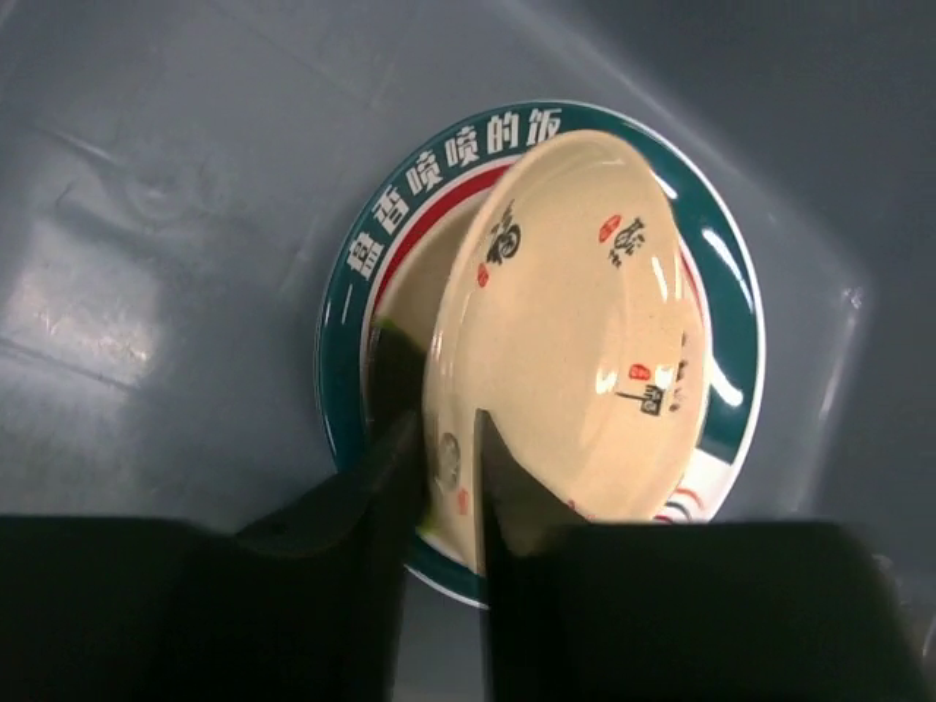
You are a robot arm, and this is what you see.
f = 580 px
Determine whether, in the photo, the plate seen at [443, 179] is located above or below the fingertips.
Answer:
In the photo, the plate seen at [443, 179] is above the fingertips.
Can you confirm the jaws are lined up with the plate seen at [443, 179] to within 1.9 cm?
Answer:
Yep
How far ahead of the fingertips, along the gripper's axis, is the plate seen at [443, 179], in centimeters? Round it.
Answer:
10 cm in the pointing direction.
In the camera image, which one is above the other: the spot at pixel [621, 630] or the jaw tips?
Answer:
The jaw tips appear above the spot at pixel [621, 630] in the camera image.
